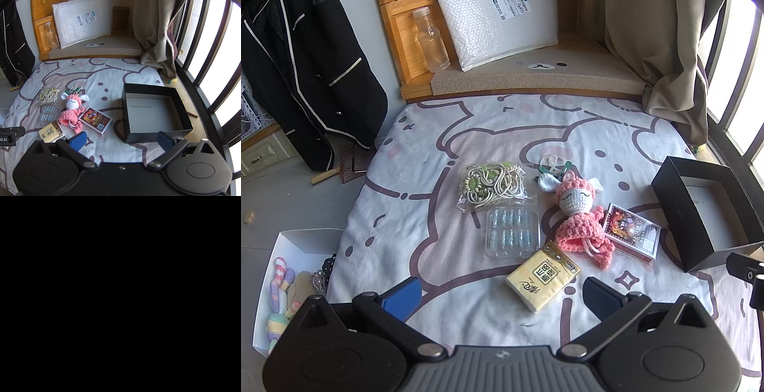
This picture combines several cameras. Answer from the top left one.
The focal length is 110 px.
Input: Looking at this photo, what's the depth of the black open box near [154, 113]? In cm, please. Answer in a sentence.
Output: Seen from the camera, the black open box near [154, 113] lies at a depth of 34.8 cm.
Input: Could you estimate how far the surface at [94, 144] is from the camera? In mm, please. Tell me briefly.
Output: The depth of the surface at [94, 144] is 301 mm.
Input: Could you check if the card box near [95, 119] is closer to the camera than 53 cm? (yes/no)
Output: yes
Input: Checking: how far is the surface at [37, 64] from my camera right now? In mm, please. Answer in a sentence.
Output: The distance between the lens and the surface at [37, 64] is 540 mm.
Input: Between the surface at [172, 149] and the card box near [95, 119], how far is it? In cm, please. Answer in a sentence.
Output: Between the card box near [95, 119] and the surface at [172, 149], the distance is 29.1 cm.
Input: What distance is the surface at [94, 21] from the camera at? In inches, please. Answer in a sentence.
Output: Seen from the camera, the surface at [94, 21] lies at a depth of 20.2 in.
